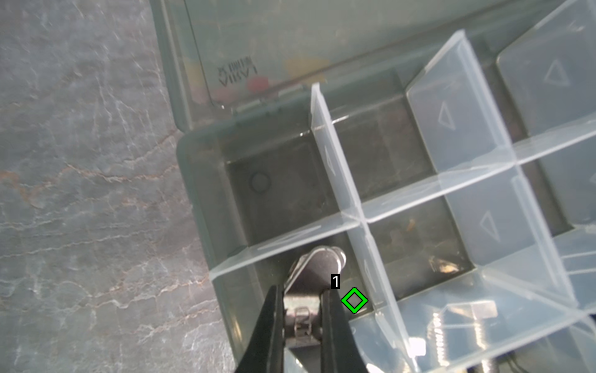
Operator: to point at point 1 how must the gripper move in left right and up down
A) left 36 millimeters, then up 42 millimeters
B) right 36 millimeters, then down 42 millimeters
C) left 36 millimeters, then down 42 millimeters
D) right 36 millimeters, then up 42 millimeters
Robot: B
